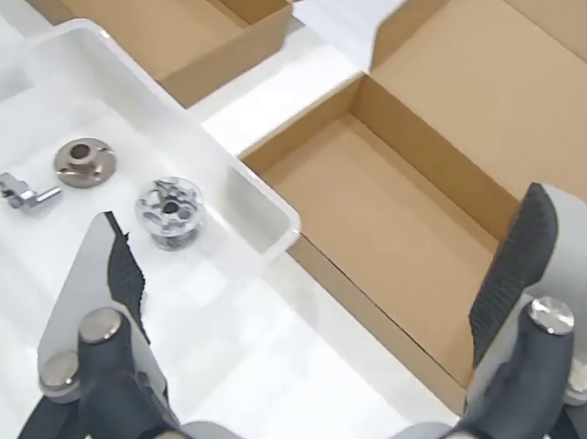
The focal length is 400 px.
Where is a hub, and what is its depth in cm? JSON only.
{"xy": [86, 160], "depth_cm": 37.5}
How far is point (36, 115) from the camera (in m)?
0.399
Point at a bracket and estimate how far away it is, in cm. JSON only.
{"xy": [27, 194], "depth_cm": 34.9}
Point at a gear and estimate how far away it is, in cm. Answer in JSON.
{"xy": [171, 212], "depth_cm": 36.0}
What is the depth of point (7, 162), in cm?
36.9
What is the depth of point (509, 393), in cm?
6.8
